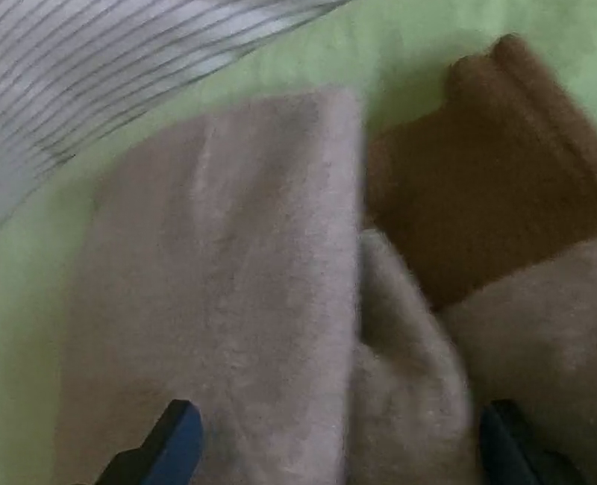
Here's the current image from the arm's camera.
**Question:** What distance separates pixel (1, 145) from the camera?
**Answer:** 32.8 cm.

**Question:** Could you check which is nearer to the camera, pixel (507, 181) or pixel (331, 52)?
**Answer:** Pixel (507, 181).

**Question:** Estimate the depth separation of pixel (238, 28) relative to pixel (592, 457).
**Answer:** 15.2 cm.

